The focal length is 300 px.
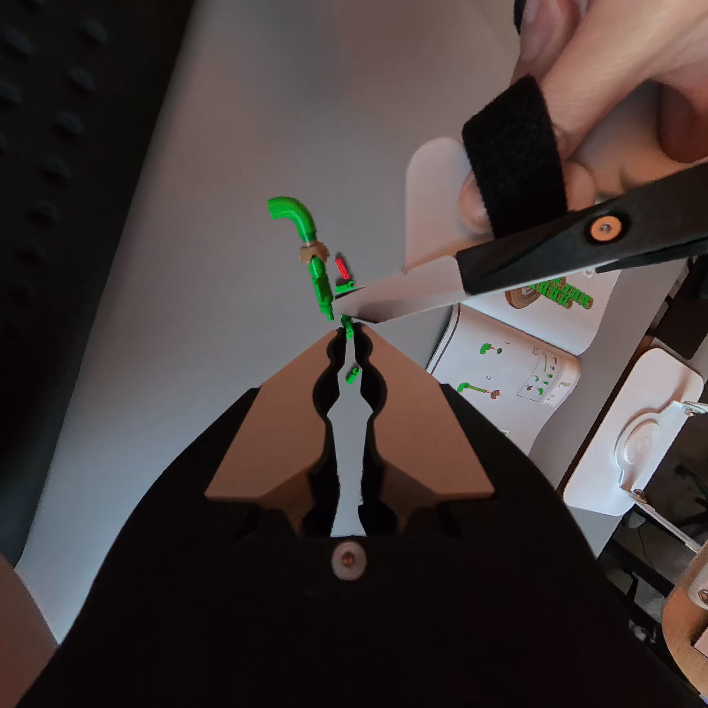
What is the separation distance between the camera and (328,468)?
0.077 m

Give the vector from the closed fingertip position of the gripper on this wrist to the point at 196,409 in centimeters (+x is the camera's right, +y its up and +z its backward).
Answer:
(-11.4, -5.4, -6.5)

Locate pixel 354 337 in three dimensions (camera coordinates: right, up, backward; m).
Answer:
(0.000, 0.007, -0.128)

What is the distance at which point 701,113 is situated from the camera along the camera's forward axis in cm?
8.3

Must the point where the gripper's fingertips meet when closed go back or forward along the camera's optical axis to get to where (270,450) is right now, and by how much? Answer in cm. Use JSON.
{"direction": "back", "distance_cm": 7.9}

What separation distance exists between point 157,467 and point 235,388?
0.081 meters

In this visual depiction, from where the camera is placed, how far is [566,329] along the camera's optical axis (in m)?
0.302

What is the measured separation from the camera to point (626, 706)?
37 mm

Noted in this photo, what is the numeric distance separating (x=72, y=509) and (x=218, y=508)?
0.780 feet

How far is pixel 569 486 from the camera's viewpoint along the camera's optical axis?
37.9cm

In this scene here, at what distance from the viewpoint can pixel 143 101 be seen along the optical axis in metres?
0.157

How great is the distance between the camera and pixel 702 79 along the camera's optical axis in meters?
0.078

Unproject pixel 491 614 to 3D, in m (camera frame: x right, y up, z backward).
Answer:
(0.020, -0.039, -0.044)

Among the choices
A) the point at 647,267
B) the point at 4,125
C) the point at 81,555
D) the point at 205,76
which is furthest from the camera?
the point at 647,267

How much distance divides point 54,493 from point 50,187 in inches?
7.66

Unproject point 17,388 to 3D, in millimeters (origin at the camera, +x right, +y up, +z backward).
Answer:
(-189, -19, -167)

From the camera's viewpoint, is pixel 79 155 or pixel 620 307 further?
pixel 620 307

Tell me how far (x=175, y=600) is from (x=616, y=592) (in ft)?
7.265

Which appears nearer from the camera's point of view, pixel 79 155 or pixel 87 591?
pixel 79 155

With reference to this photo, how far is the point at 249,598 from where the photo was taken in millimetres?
46

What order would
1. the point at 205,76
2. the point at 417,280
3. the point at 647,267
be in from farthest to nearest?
the point at 647,267
the point at 205,76
the point at 417,280

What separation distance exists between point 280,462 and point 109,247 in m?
0.183

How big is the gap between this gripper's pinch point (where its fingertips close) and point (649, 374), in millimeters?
430

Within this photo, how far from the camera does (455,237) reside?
0.107m

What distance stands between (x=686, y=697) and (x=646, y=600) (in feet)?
10.458

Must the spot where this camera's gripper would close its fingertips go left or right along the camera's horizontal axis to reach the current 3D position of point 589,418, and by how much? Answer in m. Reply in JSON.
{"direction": "right", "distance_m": 0.288}
